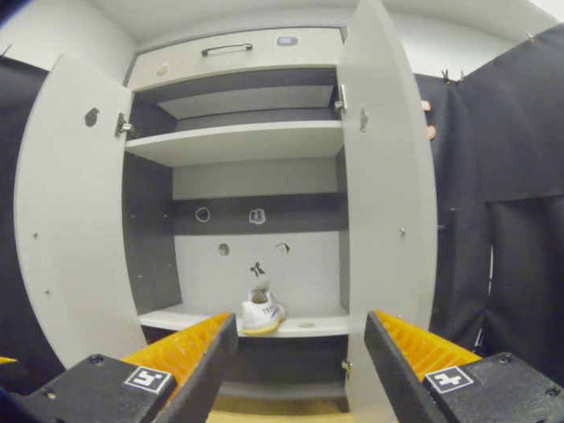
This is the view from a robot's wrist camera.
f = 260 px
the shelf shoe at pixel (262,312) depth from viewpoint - 18 in.
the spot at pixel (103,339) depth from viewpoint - 13 in.
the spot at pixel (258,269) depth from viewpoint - 29 in.
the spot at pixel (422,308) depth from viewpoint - 7 in.
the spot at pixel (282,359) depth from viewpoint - 24 in.
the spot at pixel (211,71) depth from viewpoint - 18 in.
